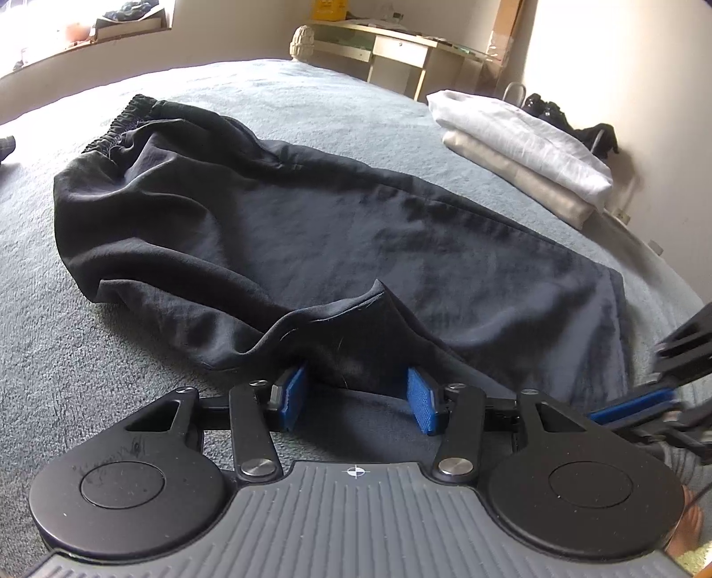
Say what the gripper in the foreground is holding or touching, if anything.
Dark grey fabric garment
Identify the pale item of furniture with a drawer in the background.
It is a desk.
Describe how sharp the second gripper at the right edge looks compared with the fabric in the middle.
The gripper at the right edge is blurred, while the fabric in the middle looks fairly sharp.
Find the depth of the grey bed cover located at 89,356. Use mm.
129
